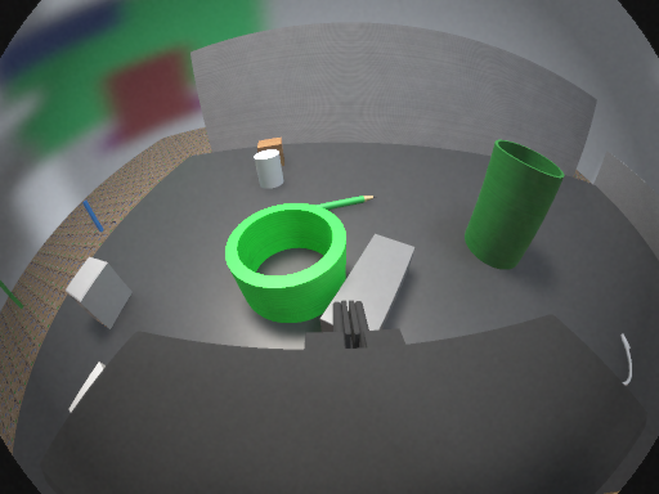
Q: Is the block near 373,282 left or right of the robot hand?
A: Compared with the jaws, the block near 373,282 is off to the right.
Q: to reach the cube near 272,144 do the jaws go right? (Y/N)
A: N
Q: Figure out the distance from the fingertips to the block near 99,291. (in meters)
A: The Euclidean distance from the gripper fingertips to the block near 99,291 is 0.241 meters.
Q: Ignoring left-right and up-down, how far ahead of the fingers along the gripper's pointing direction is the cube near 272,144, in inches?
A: Along the tool axis, the cube near 272,144 sits beyond the tool tip by 12.0 inches.
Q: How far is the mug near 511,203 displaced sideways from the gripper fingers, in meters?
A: Relative to the jaws, the side-to-side position of the mug near 511,203 is 0.151 meters to the right.
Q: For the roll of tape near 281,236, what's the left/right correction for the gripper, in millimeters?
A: Laterally, the roll of tape near 281,236 lies away from the gripper tips by 53 millimeters to the left.
